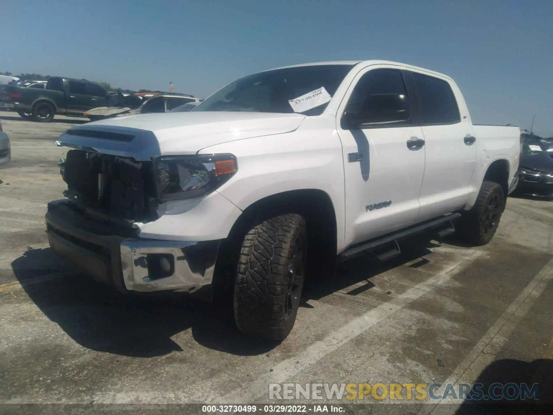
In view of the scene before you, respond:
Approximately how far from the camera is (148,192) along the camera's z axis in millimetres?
2600

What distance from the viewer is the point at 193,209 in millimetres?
2531

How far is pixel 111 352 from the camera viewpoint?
2846 mm

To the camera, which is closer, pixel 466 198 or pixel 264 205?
pixel 264 205

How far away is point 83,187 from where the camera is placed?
10.4 feet

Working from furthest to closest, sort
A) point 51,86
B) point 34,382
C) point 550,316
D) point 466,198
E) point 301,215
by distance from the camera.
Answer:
point 51,86 > point 466,198 > point 550,316 > point 301,215 > point 34,382

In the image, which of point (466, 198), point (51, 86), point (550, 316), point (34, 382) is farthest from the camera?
point (51, 86)

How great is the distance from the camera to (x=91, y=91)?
20109mm

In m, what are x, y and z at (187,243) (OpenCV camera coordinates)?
(-0.48, 0.20, 2.52)

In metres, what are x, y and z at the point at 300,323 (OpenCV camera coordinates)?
(0.18, 0.86, 3.45)

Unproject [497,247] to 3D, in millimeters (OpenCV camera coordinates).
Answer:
(2876, 527, 6043)

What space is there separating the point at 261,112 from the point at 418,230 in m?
1.90

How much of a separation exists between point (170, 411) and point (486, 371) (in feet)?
6.54

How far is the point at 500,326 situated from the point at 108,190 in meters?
3.10

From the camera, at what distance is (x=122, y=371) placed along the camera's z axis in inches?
105

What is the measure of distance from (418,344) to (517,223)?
549cm

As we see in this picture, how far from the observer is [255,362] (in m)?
2.89

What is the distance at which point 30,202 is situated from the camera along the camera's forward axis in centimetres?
620

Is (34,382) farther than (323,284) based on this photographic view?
No

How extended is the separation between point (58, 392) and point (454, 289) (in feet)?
11.3

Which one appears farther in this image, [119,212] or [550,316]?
[550,316]

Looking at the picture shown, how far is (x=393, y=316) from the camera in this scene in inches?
145

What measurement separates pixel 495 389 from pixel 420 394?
50 centimetres
